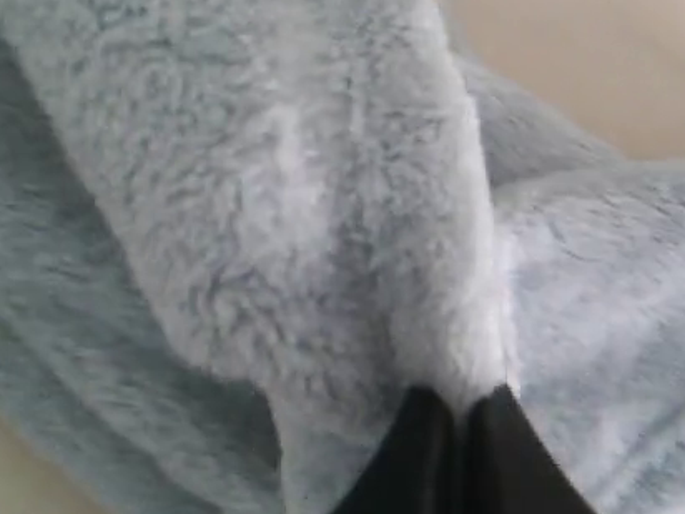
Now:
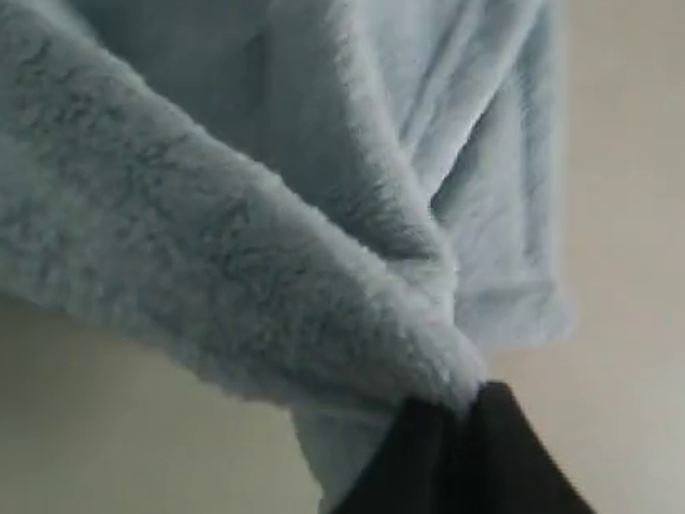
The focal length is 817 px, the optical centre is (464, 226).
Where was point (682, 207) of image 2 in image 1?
out of view
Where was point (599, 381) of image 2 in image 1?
out of view
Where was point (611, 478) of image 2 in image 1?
out of view
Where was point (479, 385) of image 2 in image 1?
on the gripper
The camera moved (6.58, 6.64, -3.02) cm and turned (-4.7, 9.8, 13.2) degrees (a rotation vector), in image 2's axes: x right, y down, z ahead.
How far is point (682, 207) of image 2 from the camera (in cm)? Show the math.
Same point in image 1: out of view, so can't triangulate
Depth by eye ≈ 33.0 cm
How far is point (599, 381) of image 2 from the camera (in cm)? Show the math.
Same point in image 1: out of view, so can't triangulate
Depth by eye ≈ 30.6 cm
